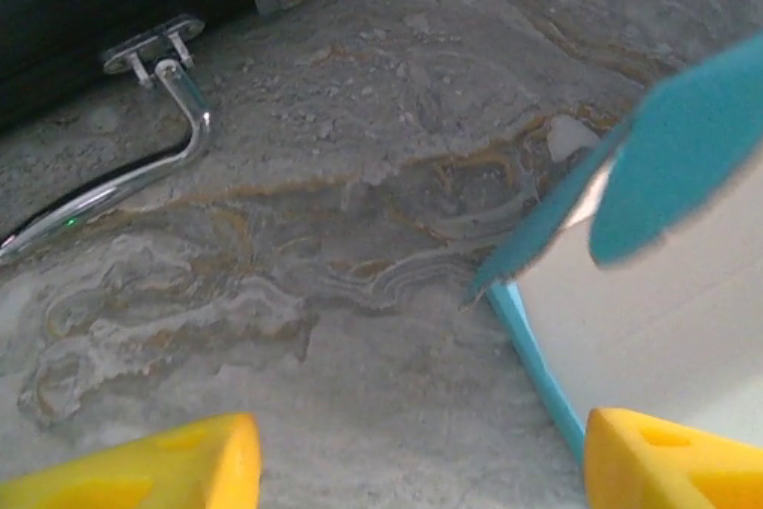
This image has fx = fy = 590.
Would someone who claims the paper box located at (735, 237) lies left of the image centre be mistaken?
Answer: yes
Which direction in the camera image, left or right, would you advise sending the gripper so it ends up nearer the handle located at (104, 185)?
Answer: left
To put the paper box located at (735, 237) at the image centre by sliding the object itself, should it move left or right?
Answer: left
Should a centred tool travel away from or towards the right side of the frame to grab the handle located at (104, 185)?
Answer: away from
